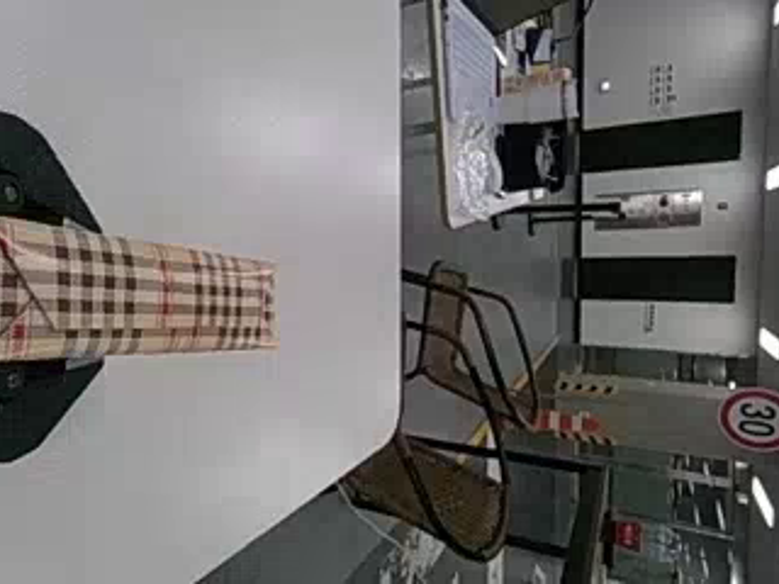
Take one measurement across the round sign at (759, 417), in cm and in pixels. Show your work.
Physical size ≈ 45.1 cm
Edges: (759, 390), (759, 451)
Size in pixels = 451 - 390 = 61 px
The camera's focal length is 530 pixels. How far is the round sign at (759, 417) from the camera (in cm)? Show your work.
Depth = focal length × physical size / size in pixels = 530 × 45.1 / 61 = 391.9 cm
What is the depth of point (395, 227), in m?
0.56
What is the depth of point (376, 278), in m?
0.53
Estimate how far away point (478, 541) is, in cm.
131.4
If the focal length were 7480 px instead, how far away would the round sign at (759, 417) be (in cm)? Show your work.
Depth = focal length × physical size / size in pixels = 7480 × 45.1 / 61 = 5530.3 cm
